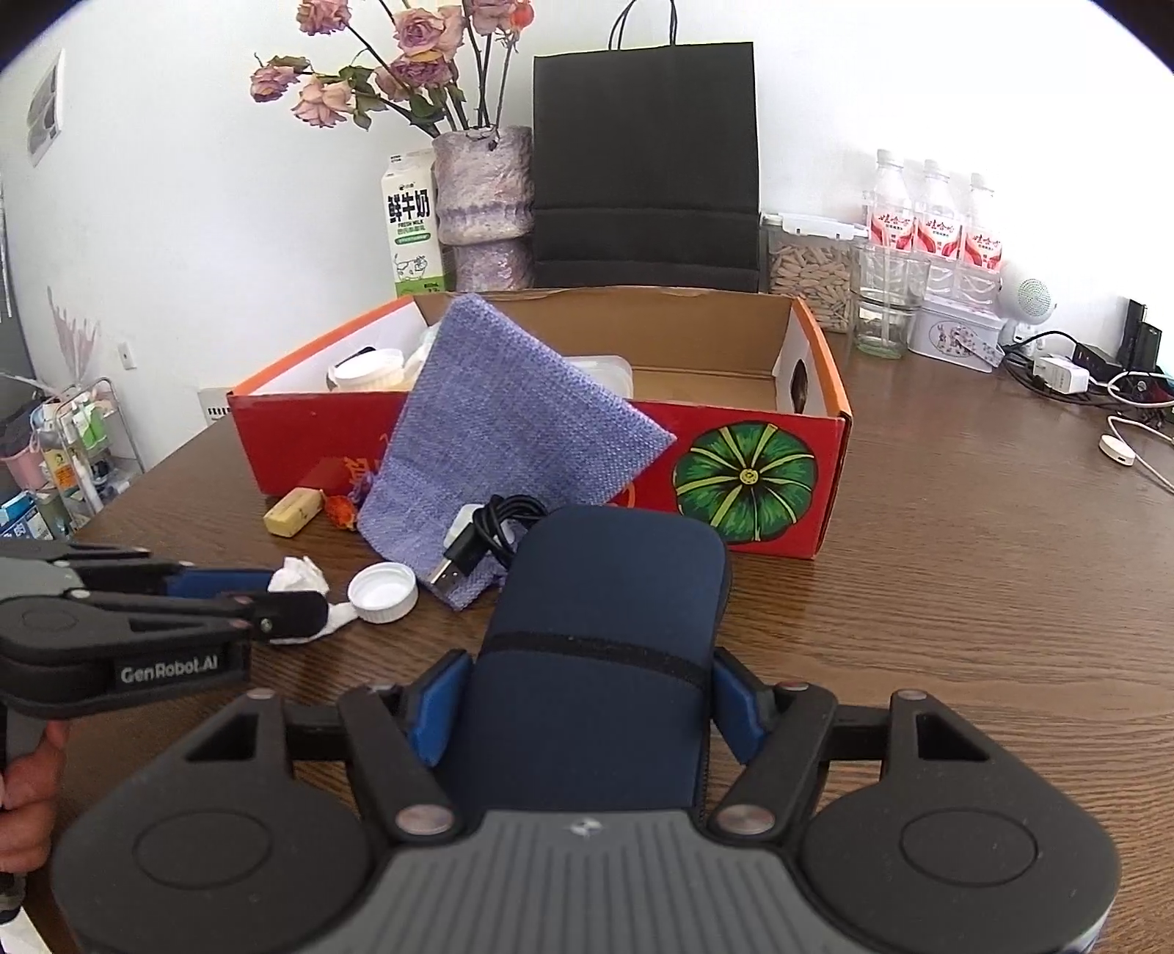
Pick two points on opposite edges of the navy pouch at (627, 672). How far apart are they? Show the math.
Physical size ~ 5.5 cm
Edge pixels: (478, 655), (711, 682)
Apparent size = sqrt((711 - 478)**2 + (682 - 655)**2) = 235 px
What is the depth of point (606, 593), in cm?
13.4
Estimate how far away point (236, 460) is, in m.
0.359
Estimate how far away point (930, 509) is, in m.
0.258
